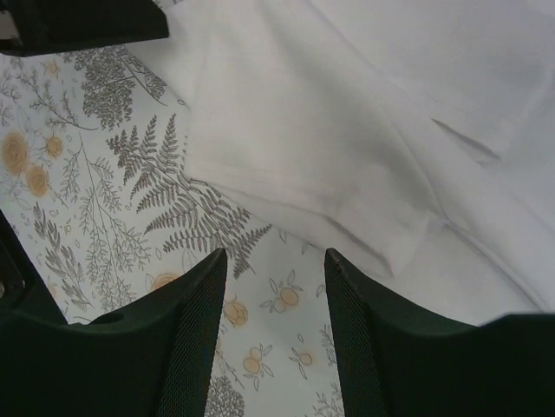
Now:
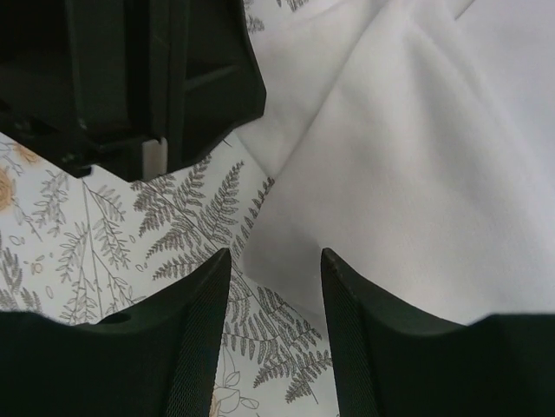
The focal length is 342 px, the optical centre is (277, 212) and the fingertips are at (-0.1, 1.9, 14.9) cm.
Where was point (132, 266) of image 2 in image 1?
[123, 207]
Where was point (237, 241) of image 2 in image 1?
[181, 166]
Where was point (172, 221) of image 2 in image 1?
[141, 167]
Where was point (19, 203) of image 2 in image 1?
[52, 186]
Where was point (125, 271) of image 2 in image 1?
[119, 213]
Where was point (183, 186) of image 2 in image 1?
[144, 141]
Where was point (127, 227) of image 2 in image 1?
[116, 181]
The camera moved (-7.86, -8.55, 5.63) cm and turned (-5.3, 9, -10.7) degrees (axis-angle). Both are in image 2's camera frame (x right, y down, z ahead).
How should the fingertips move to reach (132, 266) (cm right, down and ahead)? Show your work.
Match in image 1: (123, 207)
Lens distortion: small
Corrected for the turn = (123, 207) rotated by (5.3, -9, 10.7) degrees = (58, 137)
Shift in y = 137 - 266 = -129 px
Pixels from centre = 137 - 212 = -75 px
Depth = (focal length * move down - pixels from centre * move ahead) / shift = (342 * (-8.55) - (-75) * 5.63) / (-129) = (-2924.1 - (-422.25)) / (-129) = -2501.85 / (-129) = 19.4 cm
Right of the camera = (x - centre x) * depth / focal length = (132 - 277) * 19.4 / 342 = -8.2 cm
Down from the camera = (y - centre y) * depth / focal length = (266 - 212) * 19.4 / 342 = 3.1 cm
From the fingertips = (right, down, depth) - fingertips = (-8.2, 3.1, 19.4) - (-0.1, 1.9, 14.9) = (-8.1, 1.2, 4.5) cm
Between the fingers? no
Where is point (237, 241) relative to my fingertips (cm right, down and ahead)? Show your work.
Match in image 1: (181, 166)
Lens distortion: small
Corrected for the turn = (181, 166) rotated by (5.3, -9, 10.7) degrees = (132, 106)
Shift in y = 106 - 241 = -135 px
Pixels from centre = 106 - 212 = -106 px
Depth = (focal length * move down - pixels from centre * move ahead) / shift = (342 * (-8.55) - (-106) * 5.63) / (-135) = (-2924.1 - (-596.78)) / (-135) = -2327.32 / (-135) = 17.2 cm
Right of the camera = (x - centre x) * depth / focal length = (237 - 277) * 17.2 / 342 = -2.0 cm
Down from the camera = (y - centre y) * depth / focal length = (241 - 212) * 17.2 / 342 = 1.5 cm
From the fingertips = (right, down, depth) - fingertips = (-2.0, 1.5, 17.2) - (-0.1, 1.9, 14.9) = (-1.9, -0.4, 2.3) cm
Between the fingers? no
